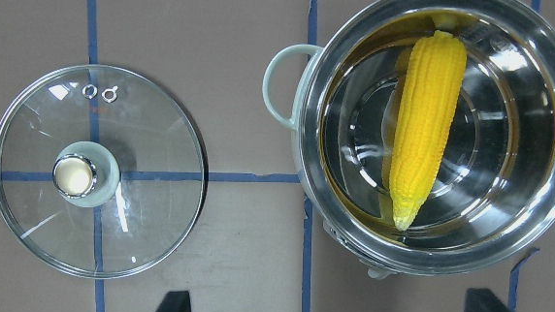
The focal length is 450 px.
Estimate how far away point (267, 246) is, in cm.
51.8
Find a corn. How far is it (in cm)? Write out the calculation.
Position in the image: (436, 70)
Opposite edges: (397, 227), (445, 32)
Span in pixels = √((445 − 397)² + (227 − 32)²) = 201 px
Real span ≈ 18.3 cm
Distance from the camera = focal length × real span / span in pixels = 450 × 18.3 / 201 = 41.0 cm
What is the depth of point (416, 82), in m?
0.424
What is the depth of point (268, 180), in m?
0.509
